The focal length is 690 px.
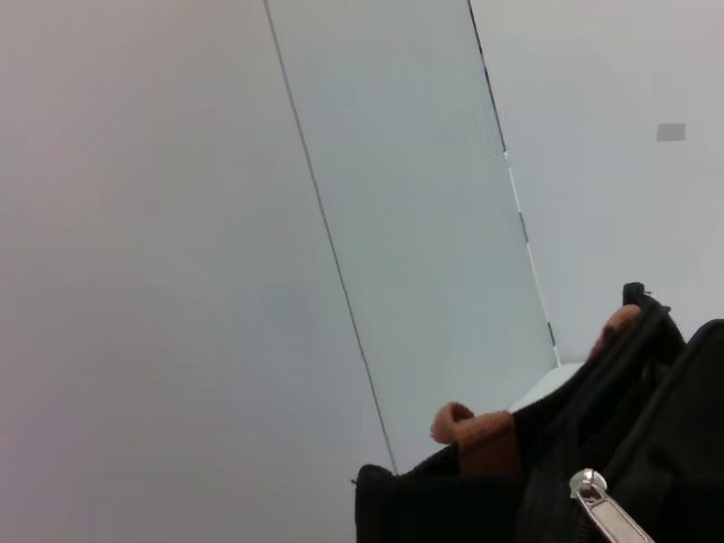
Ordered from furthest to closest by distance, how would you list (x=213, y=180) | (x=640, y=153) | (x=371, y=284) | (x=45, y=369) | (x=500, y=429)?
(x=640, y=153)
(x=371, y=284)
(x=213, y=180)
(x=45, y=369)
(x=500, y=429)

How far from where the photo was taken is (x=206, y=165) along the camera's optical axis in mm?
531

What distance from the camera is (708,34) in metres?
0.780

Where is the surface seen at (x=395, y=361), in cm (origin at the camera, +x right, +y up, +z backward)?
(4.0, -8.6, -67.8)

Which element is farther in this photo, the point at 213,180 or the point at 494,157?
the point at 494,157

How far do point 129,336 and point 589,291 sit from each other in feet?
2.132

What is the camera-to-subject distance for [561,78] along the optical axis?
2.867 ft

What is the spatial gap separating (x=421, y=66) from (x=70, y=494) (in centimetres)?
59.1

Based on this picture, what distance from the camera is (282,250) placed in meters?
0.581

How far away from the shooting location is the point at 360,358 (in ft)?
2.095

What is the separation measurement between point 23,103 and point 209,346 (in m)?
0.202

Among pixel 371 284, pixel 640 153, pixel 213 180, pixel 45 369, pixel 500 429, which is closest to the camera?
pixel 500 429

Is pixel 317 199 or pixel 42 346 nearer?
pixel 42 346

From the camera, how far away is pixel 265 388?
1.777 feet

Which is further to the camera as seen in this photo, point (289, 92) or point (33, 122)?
point (289, 92)

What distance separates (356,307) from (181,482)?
24.0 cm

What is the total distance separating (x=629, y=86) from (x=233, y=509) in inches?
26.26

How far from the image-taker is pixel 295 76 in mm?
628

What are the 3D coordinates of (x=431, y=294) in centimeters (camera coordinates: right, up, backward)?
(8.4, -2.2, -74.8)

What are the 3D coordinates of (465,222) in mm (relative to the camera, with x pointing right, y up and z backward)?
(134, 63, -829)

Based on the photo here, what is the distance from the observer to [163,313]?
48.2 cm

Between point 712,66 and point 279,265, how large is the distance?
56.1 cm

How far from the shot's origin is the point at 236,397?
519 mm
